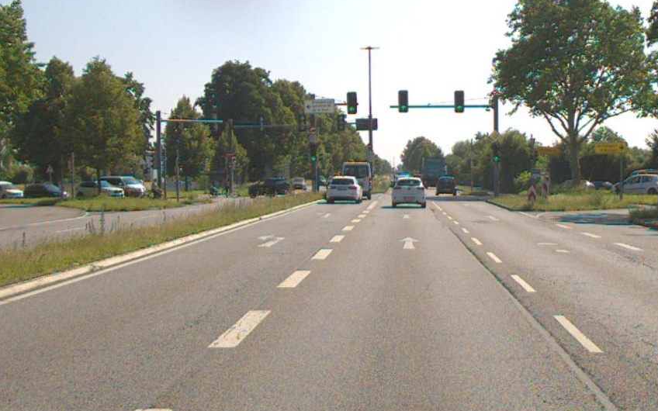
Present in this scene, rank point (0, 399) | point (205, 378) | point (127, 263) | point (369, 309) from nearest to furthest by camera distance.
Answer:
point (0, 399)
point (205, 378)
point (369, 309)
point (127, 263)

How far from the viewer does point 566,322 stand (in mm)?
13383

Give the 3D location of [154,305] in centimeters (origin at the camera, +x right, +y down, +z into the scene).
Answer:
(-204, 113, 1506)

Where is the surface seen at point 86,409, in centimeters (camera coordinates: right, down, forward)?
(-159, 128, 850)

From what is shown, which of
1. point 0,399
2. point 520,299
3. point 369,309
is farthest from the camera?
point 520,299

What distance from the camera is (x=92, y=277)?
1889 centimetres

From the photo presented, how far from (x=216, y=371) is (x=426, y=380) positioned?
5.48ft

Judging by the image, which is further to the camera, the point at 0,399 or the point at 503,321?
the point at 503,321

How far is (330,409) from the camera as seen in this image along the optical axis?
27.5 ft

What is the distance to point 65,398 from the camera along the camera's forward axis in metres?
8.82

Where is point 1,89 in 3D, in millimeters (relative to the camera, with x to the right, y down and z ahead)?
(-19210, -6535, 75954)

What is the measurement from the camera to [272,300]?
50.9 feet

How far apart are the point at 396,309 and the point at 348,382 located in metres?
5.04

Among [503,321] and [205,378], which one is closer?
[205,378]

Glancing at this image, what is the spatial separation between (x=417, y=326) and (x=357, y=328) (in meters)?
0.66

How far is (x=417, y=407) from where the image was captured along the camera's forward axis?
8.40 metres

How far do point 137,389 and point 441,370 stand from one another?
7.99 ft

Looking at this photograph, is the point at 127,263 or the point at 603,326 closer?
the point at 603,326

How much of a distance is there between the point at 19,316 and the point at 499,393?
264 inches

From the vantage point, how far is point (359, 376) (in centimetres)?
971

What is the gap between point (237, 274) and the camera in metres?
19.5

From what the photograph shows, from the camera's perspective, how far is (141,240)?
26400 millimetres

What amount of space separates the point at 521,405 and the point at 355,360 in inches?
91.9
